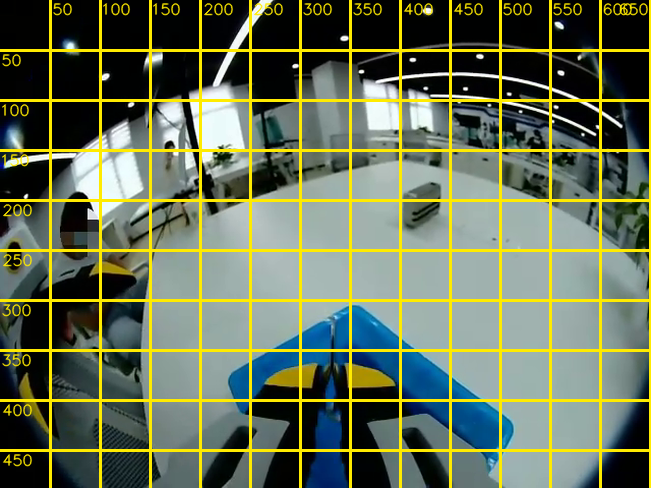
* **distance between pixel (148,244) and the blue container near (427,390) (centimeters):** 384
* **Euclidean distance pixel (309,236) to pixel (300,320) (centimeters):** 20
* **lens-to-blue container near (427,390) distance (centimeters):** 12
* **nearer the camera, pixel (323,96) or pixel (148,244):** pixel (148,244)
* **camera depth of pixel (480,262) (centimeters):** 27
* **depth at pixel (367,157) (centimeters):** 247
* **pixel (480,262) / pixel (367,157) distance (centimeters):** 258
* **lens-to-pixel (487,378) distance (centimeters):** 14
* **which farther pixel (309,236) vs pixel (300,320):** pixel (309,236)
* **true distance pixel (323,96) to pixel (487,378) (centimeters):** 437
